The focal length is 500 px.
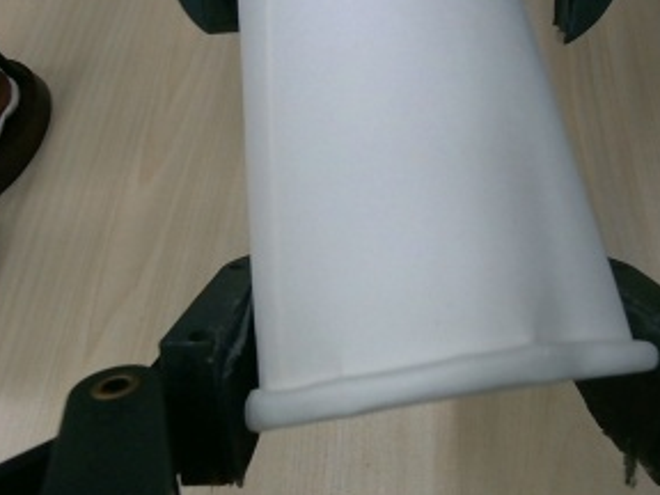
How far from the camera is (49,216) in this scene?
0.882 feet

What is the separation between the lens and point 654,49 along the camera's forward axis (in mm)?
189

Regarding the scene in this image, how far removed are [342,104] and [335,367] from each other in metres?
0.037

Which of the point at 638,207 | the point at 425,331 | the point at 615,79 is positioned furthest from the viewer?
the point at 615,79

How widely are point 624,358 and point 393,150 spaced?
42 millimetres

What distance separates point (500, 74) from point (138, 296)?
19.5cm

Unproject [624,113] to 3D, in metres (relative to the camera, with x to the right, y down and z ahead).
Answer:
(0.115, -0.053, 0.183)

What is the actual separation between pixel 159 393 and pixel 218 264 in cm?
15.6

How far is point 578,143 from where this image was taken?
185mm

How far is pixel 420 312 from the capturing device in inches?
2.44

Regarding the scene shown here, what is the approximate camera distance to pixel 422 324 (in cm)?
6.1

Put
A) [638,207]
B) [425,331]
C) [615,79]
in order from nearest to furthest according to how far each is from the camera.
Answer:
[425,331], [638,207], [615,79]

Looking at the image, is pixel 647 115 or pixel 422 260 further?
pixel 647 115

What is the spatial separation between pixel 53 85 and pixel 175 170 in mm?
125

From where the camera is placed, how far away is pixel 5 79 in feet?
0.959

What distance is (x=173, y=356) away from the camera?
69mm

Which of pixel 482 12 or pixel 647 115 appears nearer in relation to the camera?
pixel 482 12

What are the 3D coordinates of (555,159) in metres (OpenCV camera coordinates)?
(0.033, -0.013, 0.070)

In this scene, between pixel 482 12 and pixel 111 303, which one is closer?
pixel 482 12

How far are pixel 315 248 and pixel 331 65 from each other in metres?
0.028

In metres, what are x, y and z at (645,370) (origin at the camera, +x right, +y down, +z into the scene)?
(0.042, 0.017, 0.063)

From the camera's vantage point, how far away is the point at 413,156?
0.068 meters

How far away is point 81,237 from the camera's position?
25.5 centimetres
